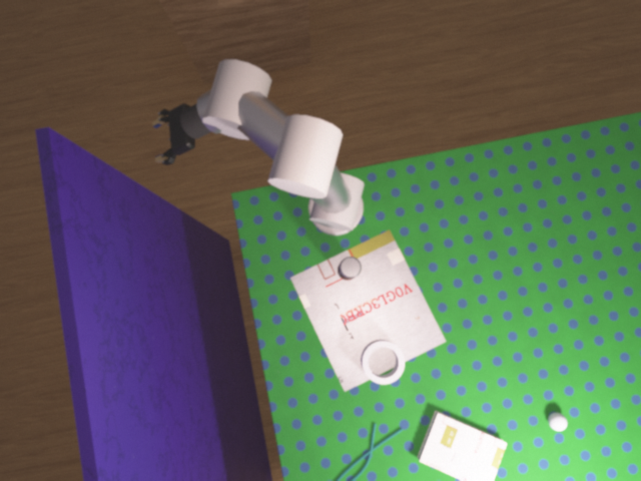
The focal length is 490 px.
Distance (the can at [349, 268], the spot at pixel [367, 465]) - 0.5 m
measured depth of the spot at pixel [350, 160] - 2.3 m
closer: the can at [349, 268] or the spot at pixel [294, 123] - The spot at pixel [294, 123]
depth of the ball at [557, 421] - 1.2 m
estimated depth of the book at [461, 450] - 1.2 m
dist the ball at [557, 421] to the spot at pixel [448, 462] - 0.3 m
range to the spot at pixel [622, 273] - 1.3 m
